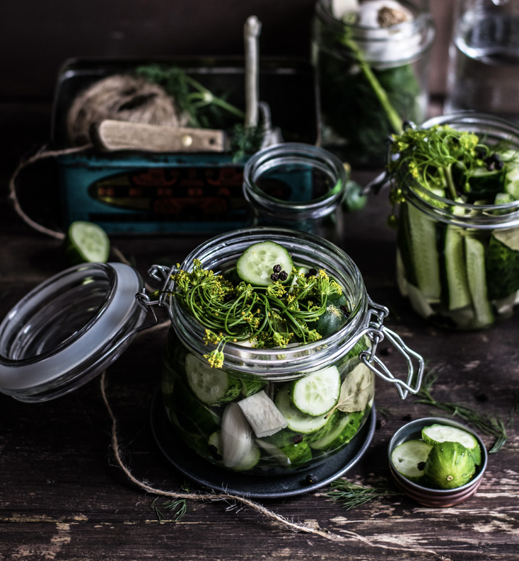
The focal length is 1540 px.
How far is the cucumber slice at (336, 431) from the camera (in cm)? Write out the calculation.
Opposite edges: (309, 446), (363, 413)
Physical size ≈ 3.3 cm
Size in the image = √((363 - 309)² + (446 - 413)²) = 63 px
Depth = focal length × physical size / size in the image = 1540 × 3.3 / 63 = 80.7 cm
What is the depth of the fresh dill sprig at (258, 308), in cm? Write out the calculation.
Opposite edges: (180, 300), (346, 301)
Physical size ≈ 8.3 cm
Size in the image = √((346 - 180)² + (301 - 300)²) = 166 px
Depth = focal length × physical size / size in the image = 1540 × 8.3 / 166 = 77.0 cm
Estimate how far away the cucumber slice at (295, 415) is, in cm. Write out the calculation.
Opposite edges: (277, 392), (321, 427)
Physical size ≈ 2.8 cm
Size in the image = √((321 - 277)² + (427 - 392)²) = 56 px
Depth = focal length × physical size / size in the image = 1540 × 2.8 / 56 = 77.0 cm
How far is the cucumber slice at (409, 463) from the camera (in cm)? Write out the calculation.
Opposite edges: (422, 440), (410, 479)
Physical size ≈ 2.2 cm
Size in the image = √((422 - 410)² + (479 - 440)²) = 41 px
Depth = focal length × physical size / size in the image = 1540 × 2.2 / 41 = 82.6 cm
